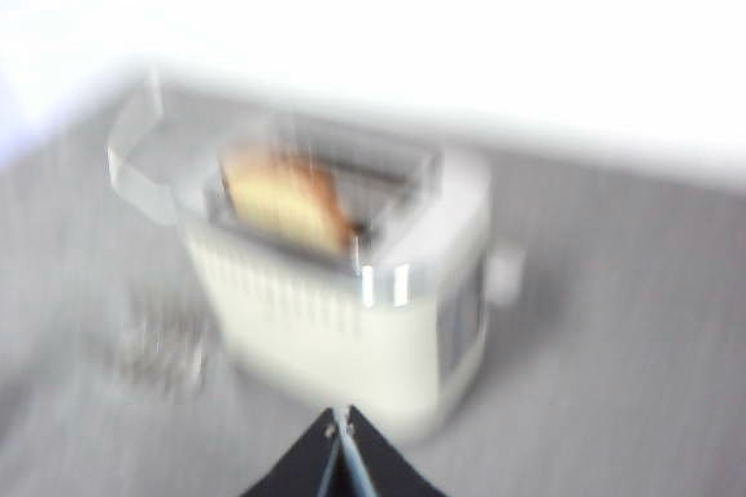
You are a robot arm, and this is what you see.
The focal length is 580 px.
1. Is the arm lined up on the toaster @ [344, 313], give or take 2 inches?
no
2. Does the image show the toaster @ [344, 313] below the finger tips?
no
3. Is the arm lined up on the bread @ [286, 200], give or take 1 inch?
no
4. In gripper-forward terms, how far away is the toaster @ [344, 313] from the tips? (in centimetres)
28.5 centimetres
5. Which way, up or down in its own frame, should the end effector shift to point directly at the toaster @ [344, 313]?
down
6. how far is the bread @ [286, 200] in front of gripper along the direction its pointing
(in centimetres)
33.7 centimetres
